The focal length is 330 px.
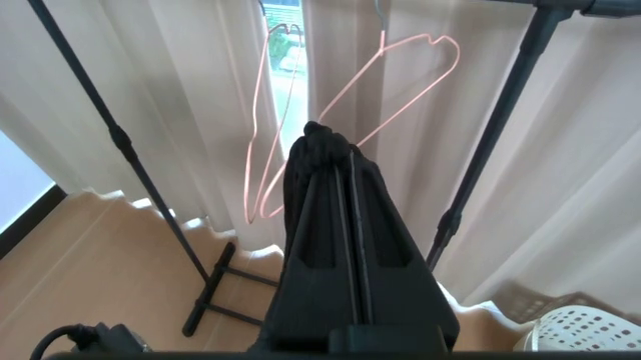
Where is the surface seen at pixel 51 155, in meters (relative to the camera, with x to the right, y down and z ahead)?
(-1.240, -0.116, 1.517)

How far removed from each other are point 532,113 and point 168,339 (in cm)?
140.7

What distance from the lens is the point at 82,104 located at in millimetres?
1121

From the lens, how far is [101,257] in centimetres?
152.4

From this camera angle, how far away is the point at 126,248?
61.16 inches

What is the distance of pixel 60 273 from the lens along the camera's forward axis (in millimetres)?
1475

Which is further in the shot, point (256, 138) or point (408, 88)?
point (256, 138)

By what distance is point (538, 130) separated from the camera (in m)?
0.65

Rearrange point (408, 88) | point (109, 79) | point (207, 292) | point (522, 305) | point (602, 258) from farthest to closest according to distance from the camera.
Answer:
1. point (207, 292)
2. point (522, 305)
3. point (109, 79)
4. point (602, 258)
5. point (408, 88)

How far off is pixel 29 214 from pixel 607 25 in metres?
2.22

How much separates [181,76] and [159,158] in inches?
21.85

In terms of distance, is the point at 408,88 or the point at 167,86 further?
the point at 167,86

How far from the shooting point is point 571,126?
1.983 ft

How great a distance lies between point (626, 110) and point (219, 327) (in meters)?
1.37

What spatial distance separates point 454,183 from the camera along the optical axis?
0.77 m

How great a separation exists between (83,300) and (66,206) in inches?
24.48

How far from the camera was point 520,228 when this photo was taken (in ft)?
2.71

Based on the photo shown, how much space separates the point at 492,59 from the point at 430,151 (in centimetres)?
27.4

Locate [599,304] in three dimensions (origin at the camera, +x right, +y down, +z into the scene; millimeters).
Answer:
(861, 378, 973)

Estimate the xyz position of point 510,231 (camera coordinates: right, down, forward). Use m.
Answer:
(0.514, 0.136, 0.855)

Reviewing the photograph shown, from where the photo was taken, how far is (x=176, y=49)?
73.6 centimetres

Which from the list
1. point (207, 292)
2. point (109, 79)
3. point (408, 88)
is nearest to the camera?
point (408, 88)

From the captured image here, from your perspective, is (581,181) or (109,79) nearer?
(581,181)
